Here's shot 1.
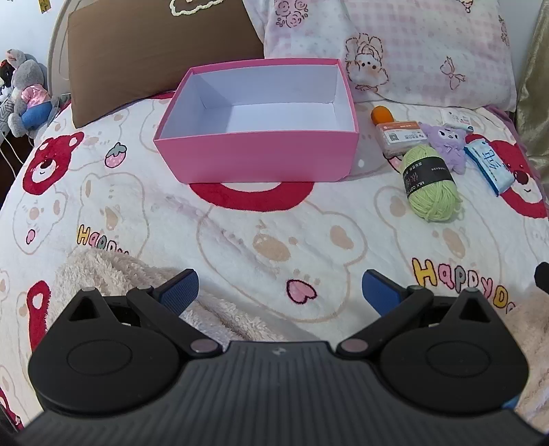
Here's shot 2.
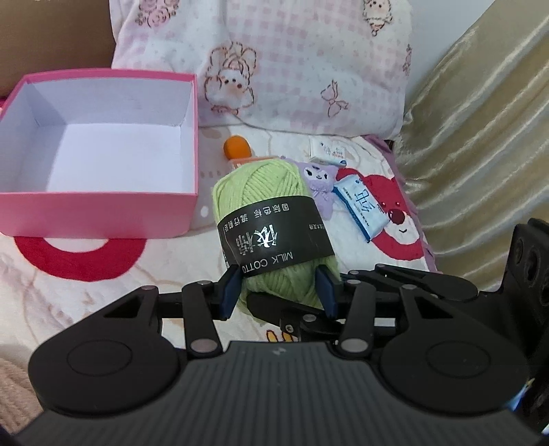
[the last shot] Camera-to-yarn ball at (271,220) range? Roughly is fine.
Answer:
About 15cm.
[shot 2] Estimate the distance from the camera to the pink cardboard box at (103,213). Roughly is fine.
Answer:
The pink cardboard box at (103,213) sits about 22cm away.
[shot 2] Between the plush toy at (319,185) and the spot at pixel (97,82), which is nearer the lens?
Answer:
That's the spot at pixel (97,82).
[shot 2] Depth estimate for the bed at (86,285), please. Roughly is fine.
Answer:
Approximately 23cm.
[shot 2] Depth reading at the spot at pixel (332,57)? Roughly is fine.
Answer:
The depth is 42cm.
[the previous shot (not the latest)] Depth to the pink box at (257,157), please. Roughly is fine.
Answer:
Roughly 36cm from the viewpoint.
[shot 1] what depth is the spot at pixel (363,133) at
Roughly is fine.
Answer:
The camera is 45cm from the spot at pixel (363,133).
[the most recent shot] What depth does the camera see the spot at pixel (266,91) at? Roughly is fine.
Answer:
Maybe 42cm.
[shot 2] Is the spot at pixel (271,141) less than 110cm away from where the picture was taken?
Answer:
yep
